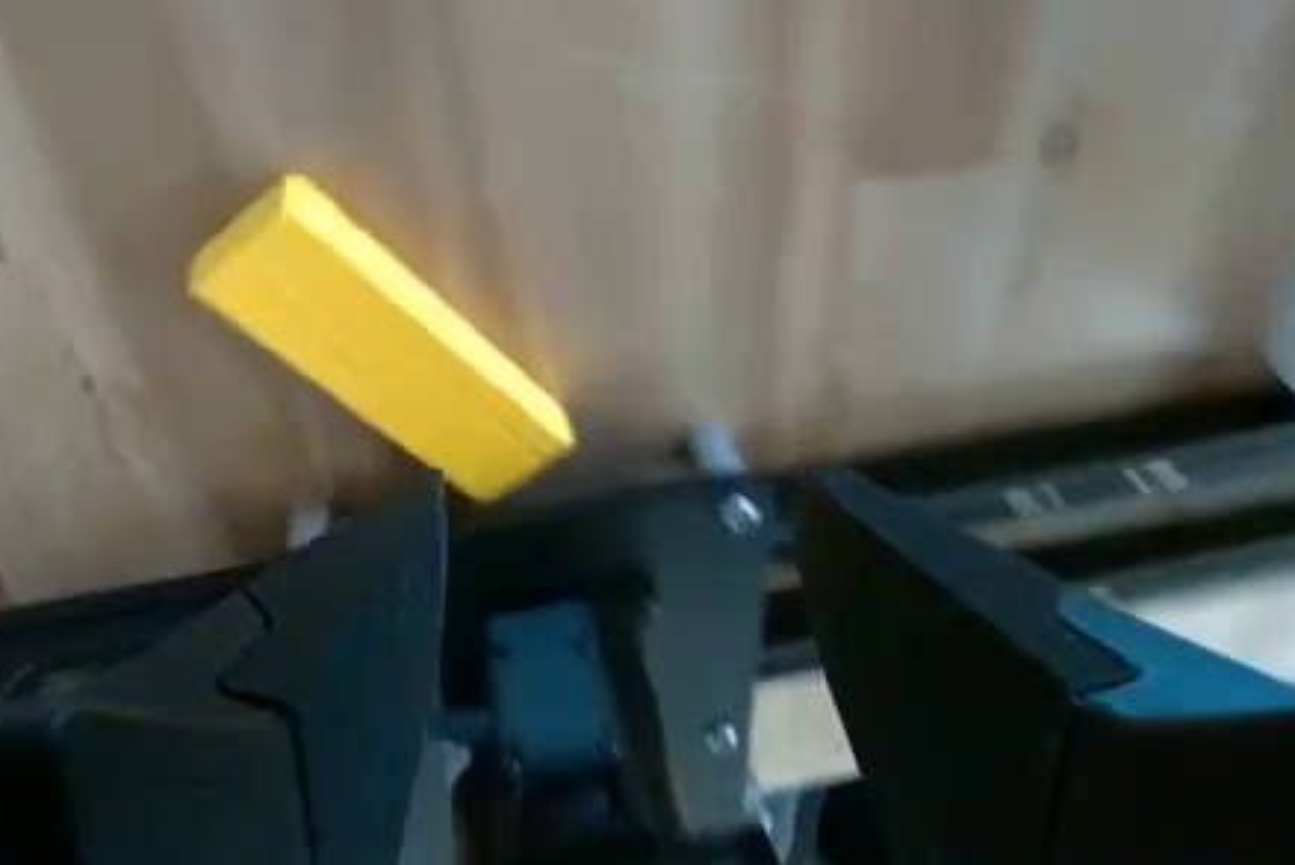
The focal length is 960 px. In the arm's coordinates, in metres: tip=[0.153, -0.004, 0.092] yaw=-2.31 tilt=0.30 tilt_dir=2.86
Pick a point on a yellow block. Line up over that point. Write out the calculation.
Yellow block: pixel (296, 270)
Going straight down, the gripper lands at: (519, 118)
Gap right in the image ≈ -0.048 m
Gap up in the image ≈ -0.022 m
Image right, in the arm's axes = (cos(yaw), sin(yaw)) = (cos(-2.31), sin(-2.31)) = (-0.674, -0.739)
Image up, in the arm's axes = (-sin(yaw), cos(yaw)) = (0.739, -0.674)
Move = gap right · image right + gap up · image up = -0.048 · (-0.674, -0.739) + (-0.022) · (0.739, -0.674) = (0.016, 0.050) m
New position = tip + move = (0.153, -0.004) + (0.016, 0.050) = (0.169, 0.046) m
Length of the move = √(0.016² + 0.050²) = 0.052 m
Lined up to begin with (within 0.02 m)? 0.052 ≥ 0.02, so no
